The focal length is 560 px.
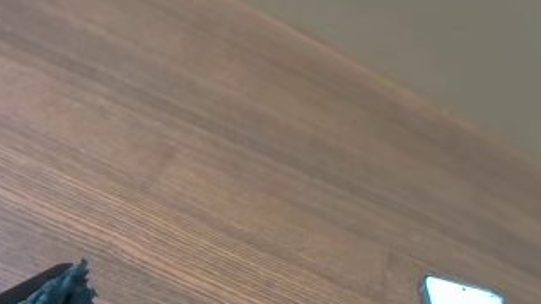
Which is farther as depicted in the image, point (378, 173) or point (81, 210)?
point (378, 173)

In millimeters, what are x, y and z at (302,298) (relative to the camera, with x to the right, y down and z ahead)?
(20, 84, 331)

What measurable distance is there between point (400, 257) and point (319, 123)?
0.14 meters

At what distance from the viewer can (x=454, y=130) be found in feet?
1.94

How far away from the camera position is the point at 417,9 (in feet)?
1.88

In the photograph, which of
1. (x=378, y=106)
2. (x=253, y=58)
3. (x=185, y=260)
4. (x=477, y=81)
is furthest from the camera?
(x=477, y=81)

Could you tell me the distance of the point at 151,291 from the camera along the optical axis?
0.974 ft

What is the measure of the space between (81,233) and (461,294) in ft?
0.81

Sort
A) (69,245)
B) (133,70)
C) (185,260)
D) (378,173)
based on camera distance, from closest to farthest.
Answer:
(69,245)
(185,260)
(133,70)
(378,173)

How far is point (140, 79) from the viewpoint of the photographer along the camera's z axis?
42.7cm

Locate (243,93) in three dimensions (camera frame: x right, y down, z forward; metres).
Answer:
(-0.021, -0.050, 0.470)

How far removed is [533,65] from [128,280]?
0.49 m

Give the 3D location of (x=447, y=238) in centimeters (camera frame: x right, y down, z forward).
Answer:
(14.2, 6.9, 43.4)

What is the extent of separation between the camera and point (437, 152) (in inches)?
21.05

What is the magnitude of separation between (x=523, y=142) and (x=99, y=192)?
0.50 meters

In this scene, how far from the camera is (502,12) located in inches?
21.85

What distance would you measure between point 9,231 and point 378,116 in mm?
348

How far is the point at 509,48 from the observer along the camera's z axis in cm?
57.4

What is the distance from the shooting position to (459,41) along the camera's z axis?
583mm

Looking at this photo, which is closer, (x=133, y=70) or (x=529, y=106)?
(x=133, y=70)

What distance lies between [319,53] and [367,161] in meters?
0.17

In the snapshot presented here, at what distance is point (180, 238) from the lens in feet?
1.08

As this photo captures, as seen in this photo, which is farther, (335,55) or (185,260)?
(335,55)
